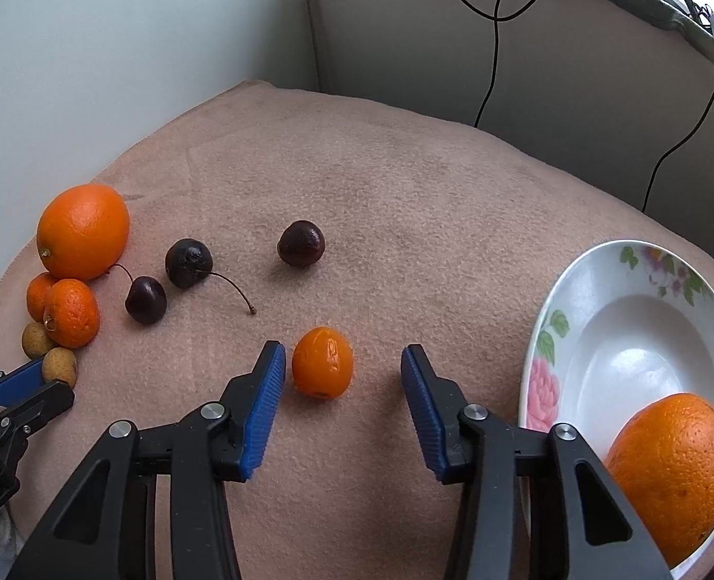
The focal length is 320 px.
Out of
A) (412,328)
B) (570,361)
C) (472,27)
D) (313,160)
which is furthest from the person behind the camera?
(472,27)

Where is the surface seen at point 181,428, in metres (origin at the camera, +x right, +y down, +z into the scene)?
(-0.044, 0.036, 0.067)

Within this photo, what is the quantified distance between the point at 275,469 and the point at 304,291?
85 millimetres

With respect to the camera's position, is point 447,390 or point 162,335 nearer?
point 447,390

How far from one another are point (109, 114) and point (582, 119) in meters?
0.496

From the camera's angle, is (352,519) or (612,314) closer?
(352,519)

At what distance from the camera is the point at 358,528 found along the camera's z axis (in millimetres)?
93

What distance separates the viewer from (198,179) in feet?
0.698

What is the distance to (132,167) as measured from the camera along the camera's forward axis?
233mm

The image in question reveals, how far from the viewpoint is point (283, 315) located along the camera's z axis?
0.148m

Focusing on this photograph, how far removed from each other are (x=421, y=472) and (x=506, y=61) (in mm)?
379

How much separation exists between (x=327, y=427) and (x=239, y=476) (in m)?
0.059

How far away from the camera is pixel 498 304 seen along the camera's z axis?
0.142 metres

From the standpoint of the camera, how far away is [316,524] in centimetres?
9.4

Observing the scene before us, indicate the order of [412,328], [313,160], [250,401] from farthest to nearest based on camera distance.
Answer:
[313,160] → [412,328] → [250,401]

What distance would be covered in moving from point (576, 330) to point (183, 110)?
395 mm

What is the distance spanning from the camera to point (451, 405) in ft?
0.278

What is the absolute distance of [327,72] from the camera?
406 millimetres

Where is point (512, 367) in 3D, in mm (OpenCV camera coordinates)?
(69, 35, 126)

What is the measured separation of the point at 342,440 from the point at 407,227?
0.113m

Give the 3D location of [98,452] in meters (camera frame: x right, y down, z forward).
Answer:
(-0.062, 0.041, 0.050)

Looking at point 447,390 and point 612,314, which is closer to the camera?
point 447,390

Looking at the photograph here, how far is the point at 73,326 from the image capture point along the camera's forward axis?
0.399 ft
